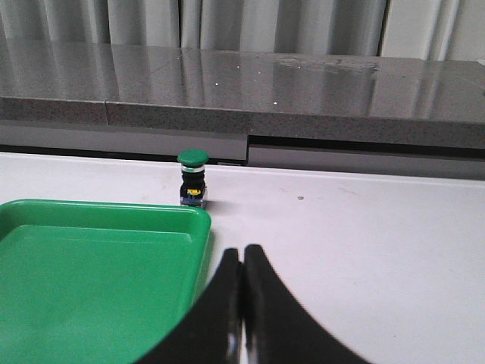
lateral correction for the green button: Left
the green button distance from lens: 0.463 metres
